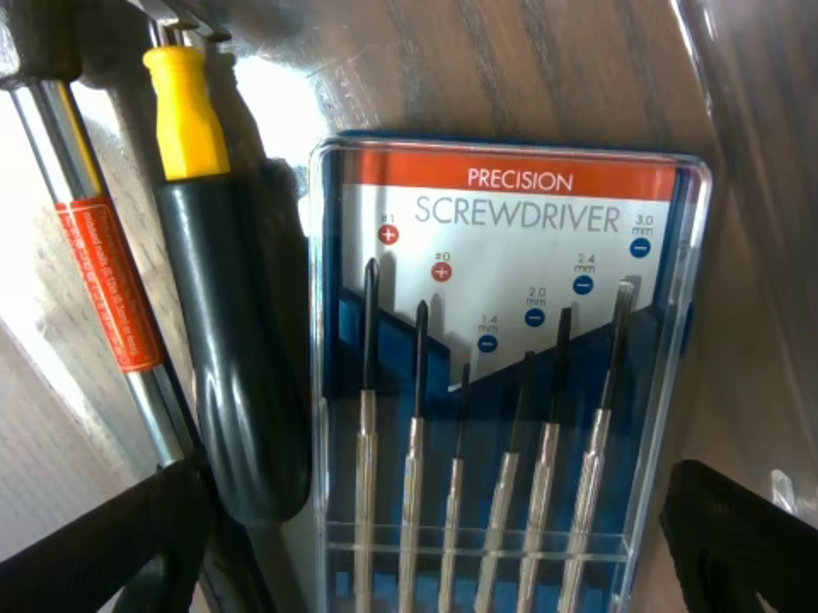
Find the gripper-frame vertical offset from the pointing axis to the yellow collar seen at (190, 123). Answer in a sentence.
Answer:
In end-effector coordinates, the vertical delta from the gripper's pointing axis to the yellow collar seen at (190, 123) is 5.9 centimeters up.
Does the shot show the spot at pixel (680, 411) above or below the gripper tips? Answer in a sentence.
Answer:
In the shot, the spot at pixel (680, 411) is above the gripper tips.
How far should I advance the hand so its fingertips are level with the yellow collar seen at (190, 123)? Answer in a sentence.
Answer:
Measured along the approach axis, the fingertips are short of the yellow collar seen at (190, 123) by 3.6 centimeters.
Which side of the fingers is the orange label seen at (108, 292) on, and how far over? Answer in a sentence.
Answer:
The sideways correction needed to align the end effector with the orange label seen at (108, 292) is 6.4 centimeters left.
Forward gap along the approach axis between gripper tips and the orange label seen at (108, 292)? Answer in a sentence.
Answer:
Along the gripper's pointing direction, the orange label seen at (108, 292) lies ahead of the fingertips by 2.7 centimeters.
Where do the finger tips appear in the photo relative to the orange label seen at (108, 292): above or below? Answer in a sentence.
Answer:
The finger tips appear below the orange label seen at (108, 292) in the photo.
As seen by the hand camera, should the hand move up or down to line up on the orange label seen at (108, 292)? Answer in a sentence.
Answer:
In this camera frame, the fingers aim at the orange label seen at (108, 292) once they move up.
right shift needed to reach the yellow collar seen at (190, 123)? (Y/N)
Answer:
N.
